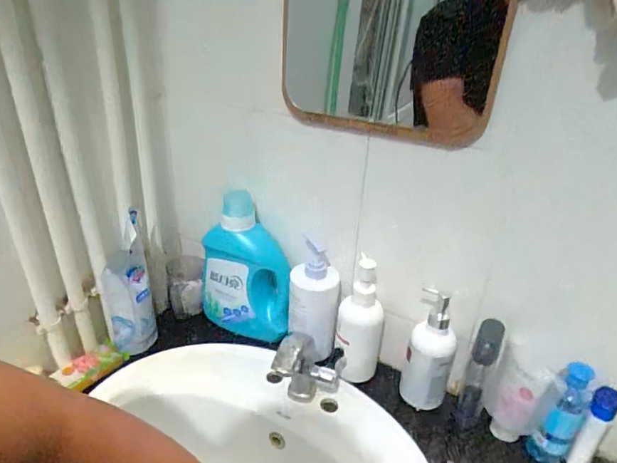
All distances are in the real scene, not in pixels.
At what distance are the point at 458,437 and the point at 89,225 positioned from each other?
0.662 m

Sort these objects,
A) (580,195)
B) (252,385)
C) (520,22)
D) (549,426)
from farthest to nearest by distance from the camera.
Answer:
(252,385) > (549,426) > (580,195) > (520,22)

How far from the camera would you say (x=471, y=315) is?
705 millimetres

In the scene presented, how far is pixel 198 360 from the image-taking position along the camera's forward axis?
782mm

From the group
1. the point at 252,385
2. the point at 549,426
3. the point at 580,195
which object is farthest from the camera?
the point at 252,385

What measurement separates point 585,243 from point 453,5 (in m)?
0.540

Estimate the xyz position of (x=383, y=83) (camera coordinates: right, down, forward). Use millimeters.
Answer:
(255, -505, 1593)

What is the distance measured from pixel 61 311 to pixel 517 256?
707 mm

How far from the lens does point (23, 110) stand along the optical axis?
61.7 centimetres

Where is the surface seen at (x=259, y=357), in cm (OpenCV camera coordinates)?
(-8.6, 21.8, 78.3)

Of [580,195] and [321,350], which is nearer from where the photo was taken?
[580,195]

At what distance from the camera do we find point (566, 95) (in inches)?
20.66

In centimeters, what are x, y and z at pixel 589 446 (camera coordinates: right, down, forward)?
(37.1, 28.7, 64.3)

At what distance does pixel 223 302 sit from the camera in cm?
83.3

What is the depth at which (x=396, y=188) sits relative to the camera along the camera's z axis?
27.25 inches

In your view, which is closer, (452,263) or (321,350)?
(452,263)

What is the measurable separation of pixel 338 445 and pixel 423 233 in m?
0.336

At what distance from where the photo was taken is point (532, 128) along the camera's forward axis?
0.557 metres

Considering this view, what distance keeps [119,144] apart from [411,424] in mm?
749

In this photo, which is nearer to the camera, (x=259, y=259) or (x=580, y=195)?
(x=580, y=195)

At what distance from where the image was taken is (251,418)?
708 millimetres

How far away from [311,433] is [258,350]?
17.0 cm

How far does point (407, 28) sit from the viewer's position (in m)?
1.553
